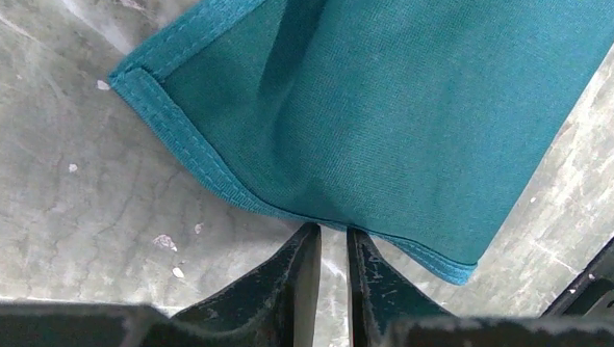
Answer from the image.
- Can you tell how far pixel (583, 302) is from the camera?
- 24.0 cm.
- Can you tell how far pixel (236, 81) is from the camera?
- 11.4 cm.
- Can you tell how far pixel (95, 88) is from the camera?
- 10.8 cm.
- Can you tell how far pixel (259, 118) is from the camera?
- 11.7 cm.
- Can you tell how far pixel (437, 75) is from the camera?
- 10.5 cm.
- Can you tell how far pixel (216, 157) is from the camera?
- 11.9 cm.
